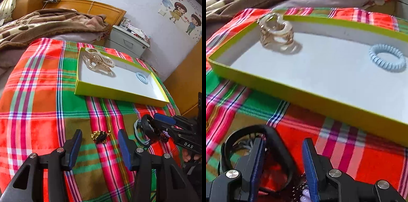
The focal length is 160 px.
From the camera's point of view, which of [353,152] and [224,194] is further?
[353,152]

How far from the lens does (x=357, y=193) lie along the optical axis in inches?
2.59

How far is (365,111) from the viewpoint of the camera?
0.400 feet

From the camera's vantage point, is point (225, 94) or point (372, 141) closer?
point (372, 141)

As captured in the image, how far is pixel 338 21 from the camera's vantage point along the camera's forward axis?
0.743 feet

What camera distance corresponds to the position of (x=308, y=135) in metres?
0.148

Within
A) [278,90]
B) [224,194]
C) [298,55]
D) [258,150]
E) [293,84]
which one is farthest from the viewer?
[298,55]

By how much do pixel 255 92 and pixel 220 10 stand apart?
0.585 meters

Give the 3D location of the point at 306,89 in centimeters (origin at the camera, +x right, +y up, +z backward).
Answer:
(-0.1, 1.3, -18.2)

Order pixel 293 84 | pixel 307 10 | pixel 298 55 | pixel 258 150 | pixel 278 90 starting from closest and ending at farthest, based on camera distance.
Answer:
pixel 258 150, pixel 278 90, pixel 293 84, pixel 298 55, pixel 307 10

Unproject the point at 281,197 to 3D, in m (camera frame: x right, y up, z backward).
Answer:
(-0.018, -0.078, -0.113)

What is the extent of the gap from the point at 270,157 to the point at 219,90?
0.130 metres

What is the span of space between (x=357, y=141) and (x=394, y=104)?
0.062 meters

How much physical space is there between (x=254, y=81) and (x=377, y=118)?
0.131 meters

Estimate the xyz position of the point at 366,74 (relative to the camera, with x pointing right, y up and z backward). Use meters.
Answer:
(0.073, 0.032, -0.187)

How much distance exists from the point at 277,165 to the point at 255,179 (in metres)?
0.060

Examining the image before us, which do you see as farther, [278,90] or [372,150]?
[278,90]

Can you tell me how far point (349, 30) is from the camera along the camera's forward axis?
227 mm

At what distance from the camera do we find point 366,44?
8.87 inches

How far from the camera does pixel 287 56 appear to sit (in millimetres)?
226

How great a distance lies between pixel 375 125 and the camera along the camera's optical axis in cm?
12.9

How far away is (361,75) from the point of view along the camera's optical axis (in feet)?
0.610

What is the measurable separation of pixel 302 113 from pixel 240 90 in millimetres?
91
